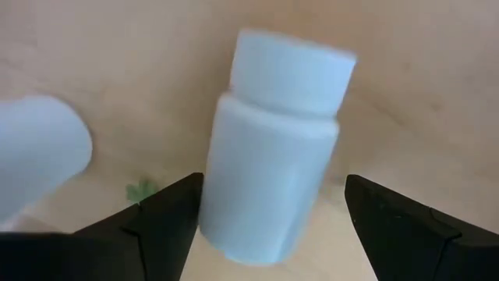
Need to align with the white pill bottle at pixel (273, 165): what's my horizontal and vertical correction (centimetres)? left: 0.3 cm, then up: 2.3 cm
